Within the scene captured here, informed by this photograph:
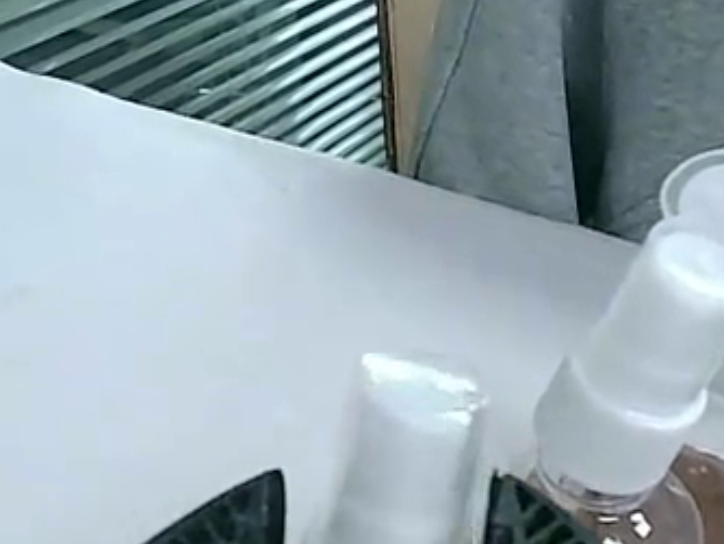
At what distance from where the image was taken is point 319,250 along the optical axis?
1.340 feet

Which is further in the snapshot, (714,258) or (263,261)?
(263,261)

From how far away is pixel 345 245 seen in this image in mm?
411

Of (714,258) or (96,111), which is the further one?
(96,111)

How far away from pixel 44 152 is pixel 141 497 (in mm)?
240

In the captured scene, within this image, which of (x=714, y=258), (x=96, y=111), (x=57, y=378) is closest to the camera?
(x=714, y=258)

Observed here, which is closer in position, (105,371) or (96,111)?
(105,371)

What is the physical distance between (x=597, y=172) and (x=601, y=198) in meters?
0.012

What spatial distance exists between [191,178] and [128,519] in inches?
8.02

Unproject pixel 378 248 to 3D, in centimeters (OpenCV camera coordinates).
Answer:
(0.7, -1.0, 40.9)

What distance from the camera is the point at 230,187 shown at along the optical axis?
45.2 cm

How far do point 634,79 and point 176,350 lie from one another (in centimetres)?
22.9

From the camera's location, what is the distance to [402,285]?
0.388 m

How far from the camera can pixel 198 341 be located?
36.3 cm

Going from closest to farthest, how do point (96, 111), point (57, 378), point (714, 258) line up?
1. point (714, 258)
2. point (57, 378)
3. point (96, 111)

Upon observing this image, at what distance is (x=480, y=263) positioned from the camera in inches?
15.67

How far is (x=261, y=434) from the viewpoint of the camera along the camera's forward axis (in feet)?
1.057

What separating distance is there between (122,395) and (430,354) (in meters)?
0.110

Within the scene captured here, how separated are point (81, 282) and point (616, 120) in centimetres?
24.2

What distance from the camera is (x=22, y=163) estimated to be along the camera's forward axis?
47.8cm

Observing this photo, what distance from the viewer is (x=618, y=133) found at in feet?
1.455

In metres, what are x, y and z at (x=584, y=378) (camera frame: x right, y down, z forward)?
(0.036, 0.017, 0.158)

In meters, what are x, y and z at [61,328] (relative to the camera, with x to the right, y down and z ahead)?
(-0.114, 0.022, 0.372)
